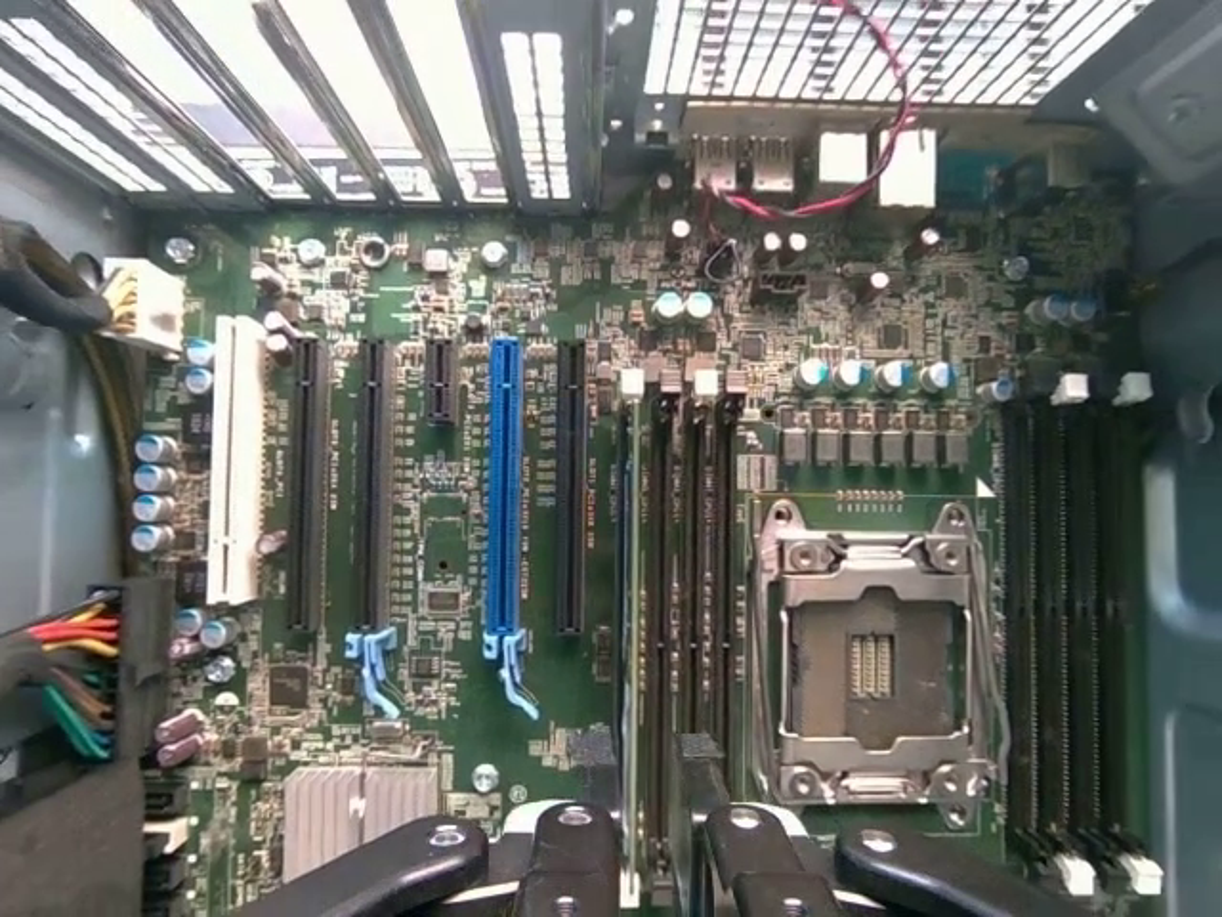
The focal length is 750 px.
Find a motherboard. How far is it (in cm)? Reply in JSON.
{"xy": [527, 501], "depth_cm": 24.0}
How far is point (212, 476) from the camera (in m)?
0.22
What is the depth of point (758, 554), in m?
0.23
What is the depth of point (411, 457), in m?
0.24
